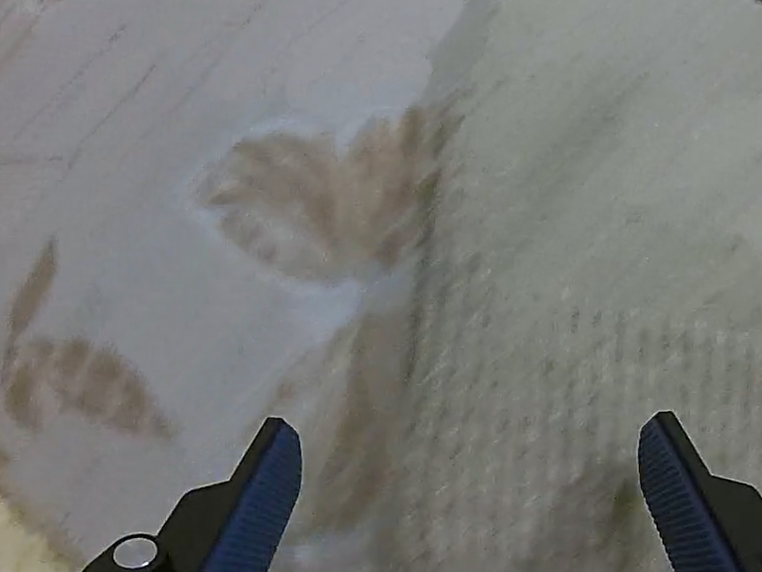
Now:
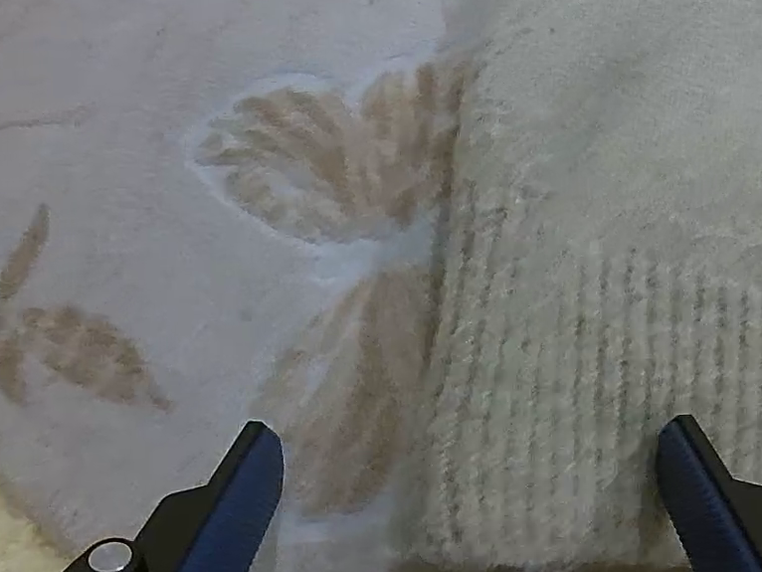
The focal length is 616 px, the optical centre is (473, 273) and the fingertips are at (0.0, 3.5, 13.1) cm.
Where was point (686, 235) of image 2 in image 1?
[655, 278]
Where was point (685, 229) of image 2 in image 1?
[654, 272]
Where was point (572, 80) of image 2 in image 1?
[549, 125]
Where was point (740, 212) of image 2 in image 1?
[709, 254]
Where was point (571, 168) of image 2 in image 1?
[545, 215]
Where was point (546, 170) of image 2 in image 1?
[521, 218]
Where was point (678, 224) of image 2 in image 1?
[648, 268]
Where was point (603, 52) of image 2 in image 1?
[581, 95]
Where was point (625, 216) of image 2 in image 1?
[595, 261]
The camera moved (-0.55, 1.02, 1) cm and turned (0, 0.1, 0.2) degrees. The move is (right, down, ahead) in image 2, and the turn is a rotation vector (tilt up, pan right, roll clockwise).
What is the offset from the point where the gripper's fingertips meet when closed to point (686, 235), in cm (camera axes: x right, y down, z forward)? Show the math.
Match in image 1: (655, 278)
Lens distortion: small
With the camera's turn undone = (655, 278) rotated by (0, -0.1, -0.2) degrees = (654, 277)
Parallax in y = 277 - 235 = 42 px
Pixels from centre = 277 - 273 = 4 px
Depth = (focal length · move down - pixels from centre · move ahead) / parallax = (616 · 1.02 - 4 · 1) / 42 = (628.32 - 4) / 42 = 624.32 / 42 = 14.9 cm
Right of the camera ≈ 5.4 cm
Down from the camera ≈ -1.0 cm
Offset = (right, down, depth) - fingertips = (5.4, -1.0, 14.9) - (0.0, 3.5, 13.1) = (5.4, -4.5, 1.8) cm
Would closing now pinch that exact spot? no
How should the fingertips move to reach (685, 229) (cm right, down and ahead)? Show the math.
Match in image 1: (654, 272)
Lens distortion: small
With the camera's turn undone = (654, 272) rotated by (0, -0.1, -0.2) degrees = (653, 271)
Parallax in y = 271 - 229 = 42 px
Pixels from centre = 271 - 273 = -2 px
Depth = (focal length · move down - pixels from centre · move ahead) / parallax = (616 · 1.02 - (-2) · 1) / 42 = (628.32 - (-2)) / 42 = 630.32 / 42 = 15.0 cm
Right of the camera ≈ 5.4 cm
Down from the camera ≈ -1.1 cm
Offset = (right, down, depth) - fingertips = (5.4, -1.1, 15.0) - (0.0, 3.5, 13.1) = (5.4, -4.6, 1.9) cm
Would closing now pinch that exact spot? no
